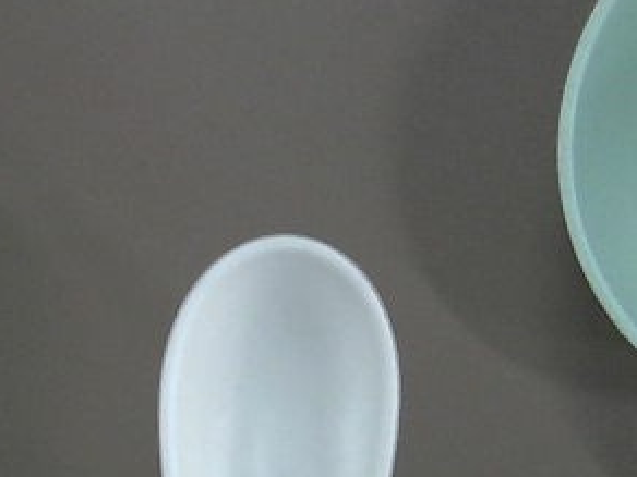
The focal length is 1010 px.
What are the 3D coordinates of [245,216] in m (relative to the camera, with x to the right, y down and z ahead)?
(-0.021, -0.006, 0.297)

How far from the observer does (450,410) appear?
0.952 ft

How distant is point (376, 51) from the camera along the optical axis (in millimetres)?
295

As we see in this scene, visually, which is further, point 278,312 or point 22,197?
point 22,197

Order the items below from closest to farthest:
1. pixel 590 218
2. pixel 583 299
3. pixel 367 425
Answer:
pixel 367 425 → pixel 590 218 → pixel 583 299

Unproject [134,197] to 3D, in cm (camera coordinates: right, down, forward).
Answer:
(-5.5, -1.2, 30.1)

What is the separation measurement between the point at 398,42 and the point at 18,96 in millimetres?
113

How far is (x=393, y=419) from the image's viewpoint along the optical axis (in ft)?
0.579

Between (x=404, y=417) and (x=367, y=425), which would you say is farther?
(x=404, y=417)

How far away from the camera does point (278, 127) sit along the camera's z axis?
0.974ft

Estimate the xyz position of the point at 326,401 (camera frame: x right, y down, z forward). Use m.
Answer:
(0.001, 0.028, 0.172)

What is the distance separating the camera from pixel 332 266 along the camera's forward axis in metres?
0.190

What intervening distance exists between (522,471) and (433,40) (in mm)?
124

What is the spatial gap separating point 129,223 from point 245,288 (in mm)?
128

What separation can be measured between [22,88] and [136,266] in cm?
6.4

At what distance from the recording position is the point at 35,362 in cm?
30.3

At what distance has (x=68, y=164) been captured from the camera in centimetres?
30.3

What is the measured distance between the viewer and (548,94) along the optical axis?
290 mm

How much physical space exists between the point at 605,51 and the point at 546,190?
0.190ft

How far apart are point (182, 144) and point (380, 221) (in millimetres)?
62

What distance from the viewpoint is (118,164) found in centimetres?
30.1

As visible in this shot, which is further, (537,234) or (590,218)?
(537,234)

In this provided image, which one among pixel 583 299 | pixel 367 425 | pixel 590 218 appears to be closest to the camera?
pixel 367 425
